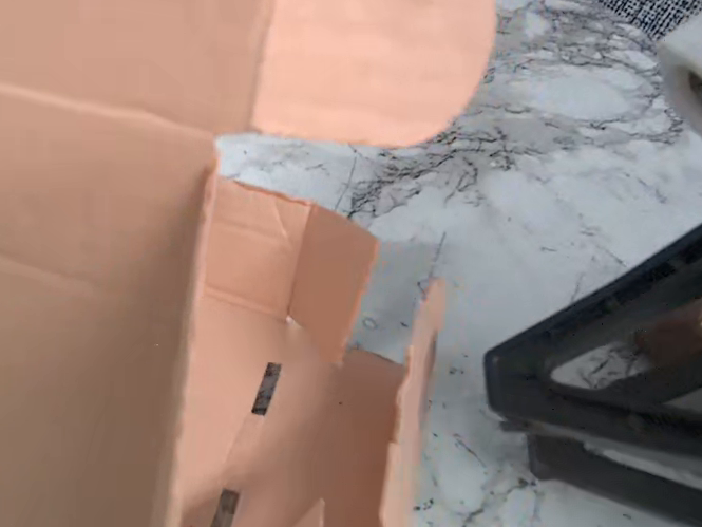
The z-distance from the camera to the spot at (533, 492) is 10.5 inches.
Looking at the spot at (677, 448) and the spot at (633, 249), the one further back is the spot at (633, 249).
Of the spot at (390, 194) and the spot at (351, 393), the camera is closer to the spot at (351, 393).
